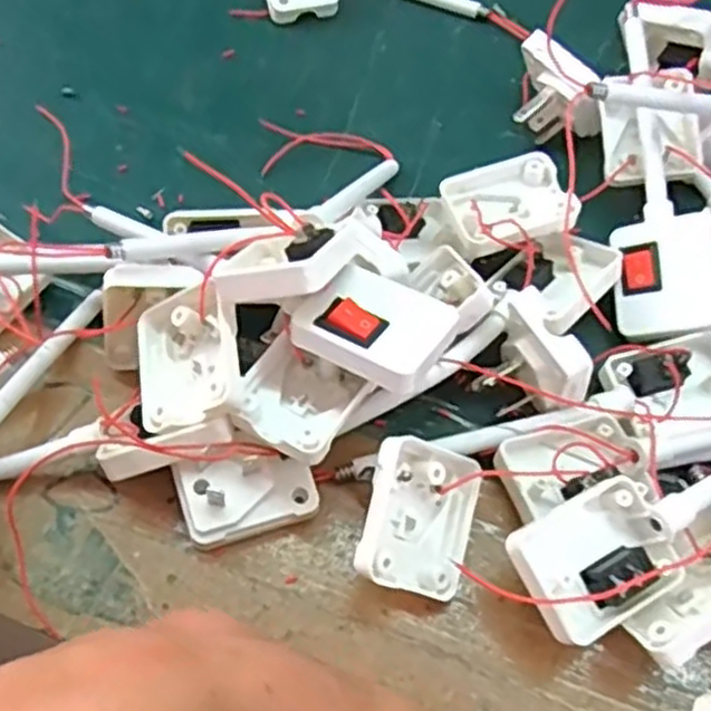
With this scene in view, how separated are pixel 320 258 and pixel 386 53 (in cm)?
22.3

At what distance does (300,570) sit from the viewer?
27.8 cm

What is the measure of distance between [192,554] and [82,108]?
25.2 cm

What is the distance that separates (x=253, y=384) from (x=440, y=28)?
0.270 meters

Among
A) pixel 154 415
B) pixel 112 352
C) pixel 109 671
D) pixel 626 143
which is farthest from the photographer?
pixel 626 143

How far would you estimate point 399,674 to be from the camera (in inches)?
10.28

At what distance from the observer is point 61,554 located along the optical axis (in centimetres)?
27.7

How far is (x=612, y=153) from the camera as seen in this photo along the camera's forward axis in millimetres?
376

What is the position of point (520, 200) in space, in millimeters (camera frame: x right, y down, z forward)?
(69, -65, 351)

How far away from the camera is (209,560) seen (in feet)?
0.916

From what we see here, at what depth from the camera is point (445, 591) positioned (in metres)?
0.270

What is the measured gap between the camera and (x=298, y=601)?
0.273 metres

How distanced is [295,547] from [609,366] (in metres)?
0.139

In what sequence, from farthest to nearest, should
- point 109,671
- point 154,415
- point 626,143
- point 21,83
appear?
1. point 21,83
2. point 626,143
3. point 154,415
4. point 109,671

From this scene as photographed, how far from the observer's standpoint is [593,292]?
13.04 inches

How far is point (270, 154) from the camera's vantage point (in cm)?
39.3

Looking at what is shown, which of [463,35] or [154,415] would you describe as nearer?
[154,415]

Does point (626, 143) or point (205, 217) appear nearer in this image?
point (205, 217)

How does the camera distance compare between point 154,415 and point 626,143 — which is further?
point 626,143

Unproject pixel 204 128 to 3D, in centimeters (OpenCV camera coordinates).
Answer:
(-7.7, -11.4, 40.8)

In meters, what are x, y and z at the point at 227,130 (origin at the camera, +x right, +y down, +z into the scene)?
(-0.065, -0.114, 0.408)

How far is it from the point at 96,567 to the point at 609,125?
288 millimetres

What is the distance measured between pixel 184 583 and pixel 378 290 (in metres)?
0.121
